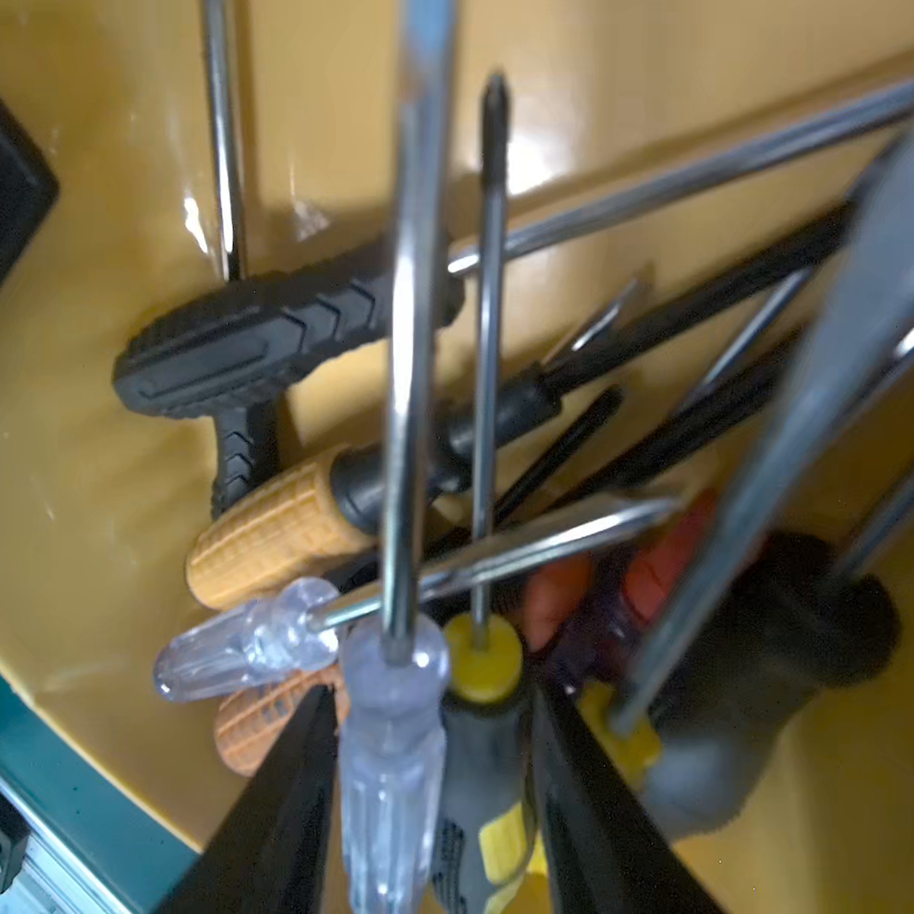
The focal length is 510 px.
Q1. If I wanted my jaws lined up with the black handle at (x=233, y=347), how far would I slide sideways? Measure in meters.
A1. Roughly 0.03 meters left.

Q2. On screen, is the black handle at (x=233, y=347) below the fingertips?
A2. No.

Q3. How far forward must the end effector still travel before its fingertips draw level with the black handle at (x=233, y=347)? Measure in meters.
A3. The black handle at (x=233, y=347) is 0.03 meters ahead.

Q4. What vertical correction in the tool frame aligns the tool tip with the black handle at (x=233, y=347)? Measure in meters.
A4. Move the gripper 0.06 meters up.

